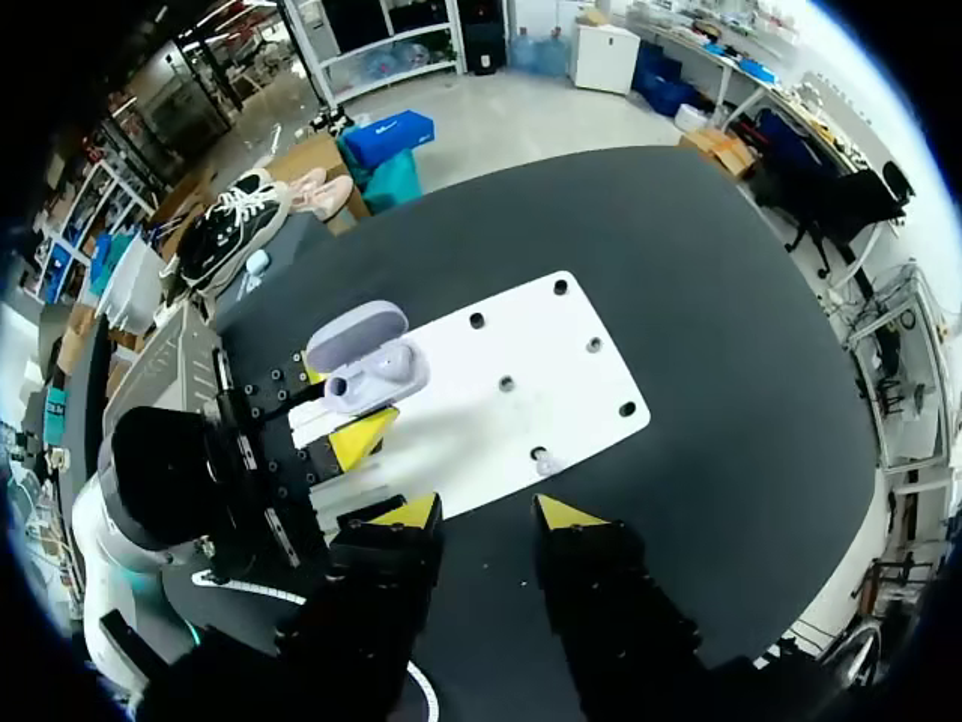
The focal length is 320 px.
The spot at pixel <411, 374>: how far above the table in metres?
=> 0.132 metres
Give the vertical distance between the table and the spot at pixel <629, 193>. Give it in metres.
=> 0.000 metres
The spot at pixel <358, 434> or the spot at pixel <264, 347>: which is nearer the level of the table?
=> the spot at pixel <264, 347>
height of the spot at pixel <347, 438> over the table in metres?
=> 0.123 metres
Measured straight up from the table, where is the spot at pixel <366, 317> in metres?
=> 0.150 metres
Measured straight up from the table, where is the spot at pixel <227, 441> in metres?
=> 0.134 metres
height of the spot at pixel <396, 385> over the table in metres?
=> 0.132 metres
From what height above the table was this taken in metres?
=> 0.255 metres
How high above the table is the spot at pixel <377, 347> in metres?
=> 0.134 metres
